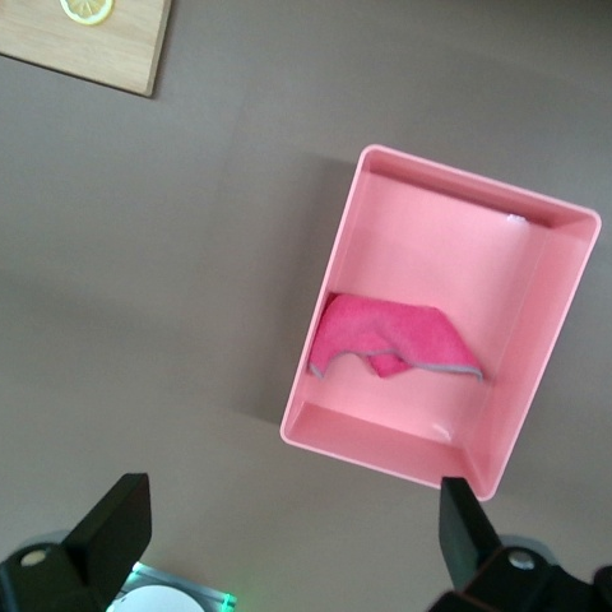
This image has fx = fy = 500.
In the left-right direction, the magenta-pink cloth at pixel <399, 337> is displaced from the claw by 8.8 cm to the right.
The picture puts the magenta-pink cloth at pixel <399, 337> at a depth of 54.7 cm.
